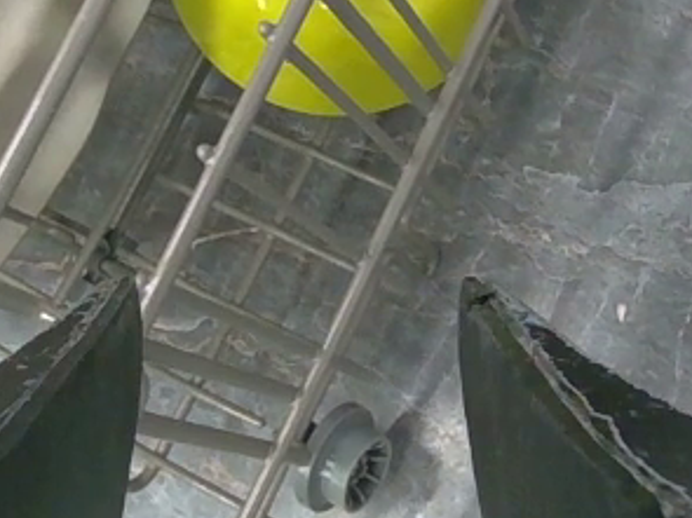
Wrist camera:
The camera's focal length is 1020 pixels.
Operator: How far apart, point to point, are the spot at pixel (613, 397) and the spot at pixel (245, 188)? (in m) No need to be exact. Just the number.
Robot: 0.30
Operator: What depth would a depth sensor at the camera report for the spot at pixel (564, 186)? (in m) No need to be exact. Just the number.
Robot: 0.35
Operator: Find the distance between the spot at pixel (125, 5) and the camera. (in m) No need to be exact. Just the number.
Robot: 0.36
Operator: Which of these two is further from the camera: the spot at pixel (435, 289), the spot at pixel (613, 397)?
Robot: spot at pixel (435, 289)
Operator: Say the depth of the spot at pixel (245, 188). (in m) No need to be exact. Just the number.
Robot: 0.39
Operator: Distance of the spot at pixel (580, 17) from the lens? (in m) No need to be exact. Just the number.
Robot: 0.36
